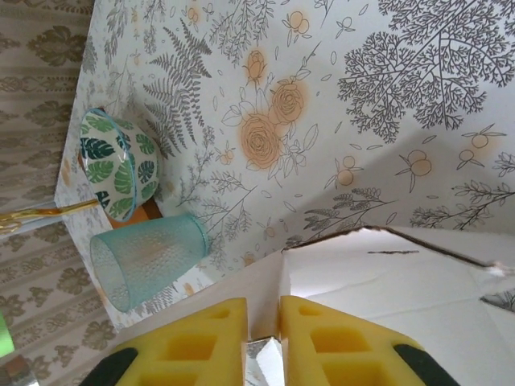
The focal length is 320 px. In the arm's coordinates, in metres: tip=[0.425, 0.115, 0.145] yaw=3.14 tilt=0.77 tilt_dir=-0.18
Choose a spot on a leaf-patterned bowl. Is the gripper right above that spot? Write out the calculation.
Leaf-patterned bowl: at (121, 165)
Spot straight below the gripper: (415, 201)
Offset right in the image ≈ -0.334 m
Offset up in the image ≈ -0.021 m, ignoring height (the point only appears above the landing spot because of the viewpoint)
Image right, in the arm's axes = (cos(yaw), sin(yaw)) = (cos(3.14), sin(3.14)) = (-1.000, 0.002)
Image up, in the arm's axes = (-sin(yaw), cos(yaw)) = (-0.002, -1.000)
Move = offset right * image right + offset up * image up = -0.334 * (-1.000, 0.002) + (-0.021) * (-0.002, -1.000) = (0.334, 0.020) m
Goal = tip + move = (0.425, 0.115) + (0.334, 0.020) = (0.759, 0.135) m
Distance to move = sqrt(0.334^2 + 0.020^2) = 0.335 m
Lined up (within 0.02 m)? 0.335 >= 0.02, so no
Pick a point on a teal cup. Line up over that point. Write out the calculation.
Teal cup: at (149, 257)
Spot straight below the gripper: (415, 201)
Offset right in the image ≈ -0.194 m
Offset up in the image ≈ -0.078 m
Image right, in the arm's axes = (cos(yaw), sin(yaw)) = (cos(3.14), sin(3.14)) = (-1.000, 0.002)
Image up, in the arm's axes = (-sin(yaw), cos(yaw)) = (-0.002, -1.000)
Move = offset right * image right + offset up * image up = -0.194 * (-1.000, 0.002) + (-0.078) * (-0.002, -1.000) = (0.194, 0.078) m
Goal = tip + move = (0.425, 0.115) + (0.194, 0.078) = (0.619, 0.193) m
Distance to move = sqrt(0.194^2 + 0.078^2) = 0.209 m
Lined up before the move (within 0.02 m)? 0.209 >= 0.02, so no
